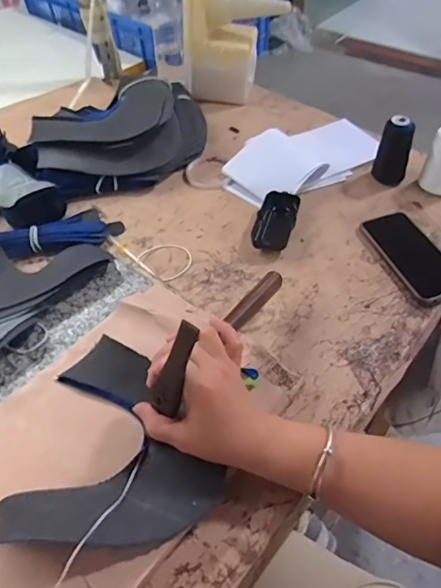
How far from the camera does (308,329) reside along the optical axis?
56.3 cm

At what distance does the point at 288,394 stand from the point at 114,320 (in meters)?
0.206

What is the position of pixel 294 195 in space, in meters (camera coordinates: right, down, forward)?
(0.110, -0.148, 0.687)

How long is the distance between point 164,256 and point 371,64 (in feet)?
7.881

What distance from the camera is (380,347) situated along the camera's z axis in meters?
0.540

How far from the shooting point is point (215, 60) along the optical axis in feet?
2.732

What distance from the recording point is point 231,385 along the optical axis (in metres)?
0.421

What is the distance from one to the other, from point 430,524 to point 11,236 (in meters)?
0.576

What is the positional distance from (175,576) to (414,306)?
38.4 centimetres

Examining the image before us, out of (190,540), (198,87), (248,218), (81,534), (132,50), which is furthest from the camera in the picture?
(132,50)

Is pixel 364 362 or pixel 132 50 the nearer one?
pixel 364 362

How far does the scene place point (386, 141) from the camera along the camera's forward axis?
0.686 m

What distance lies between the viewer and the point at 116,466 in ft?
1.466

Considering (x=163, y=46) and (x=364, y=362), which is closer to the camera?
(x=364, y=362)

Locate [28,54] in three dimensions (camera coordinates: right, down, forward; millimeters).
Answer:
(-468, -587, 1124)

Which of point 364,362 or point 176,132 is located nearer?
point 364,362

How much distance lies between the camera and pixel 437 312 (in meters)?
0.573

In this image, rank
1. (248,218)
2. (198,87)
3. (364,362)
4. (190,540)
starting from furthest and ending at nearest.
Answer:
(198,87) → (248,218) → (364,362) → (190,540)

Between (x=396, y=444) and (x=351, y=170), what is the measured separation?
47.2cm

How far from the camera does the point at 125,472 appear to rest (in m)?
0.434

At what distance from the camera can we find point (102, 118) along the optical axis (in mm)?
713

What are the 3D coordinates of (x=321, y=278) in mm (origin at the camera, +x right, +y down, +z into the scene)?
(131, -22, 609)

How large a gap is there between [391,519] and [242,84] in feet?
2.465
